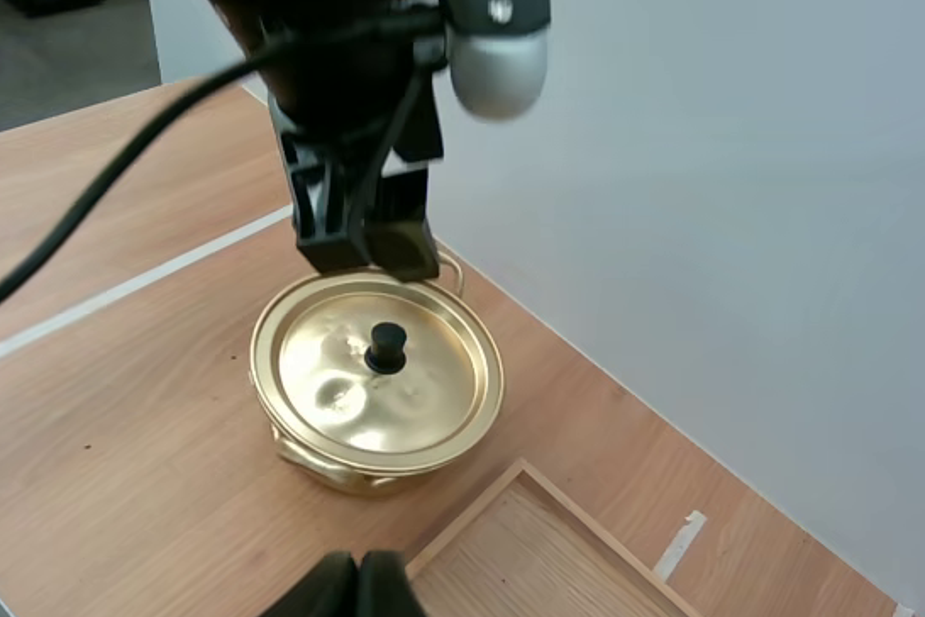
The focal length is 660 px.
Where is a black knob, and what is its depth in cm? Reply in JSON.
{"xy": [385, 356], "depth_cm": 42.2}
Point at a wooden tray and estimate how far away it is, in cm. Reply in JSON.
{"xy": [536, 597], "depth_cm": 43.6}
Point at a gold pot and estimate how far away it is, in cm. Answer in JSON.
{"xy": [370, 412], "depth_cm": 41.4}
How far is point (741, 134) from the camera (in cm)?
40.2
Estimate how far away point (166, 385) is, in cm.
47.4
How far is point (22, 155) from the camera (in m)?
0.574
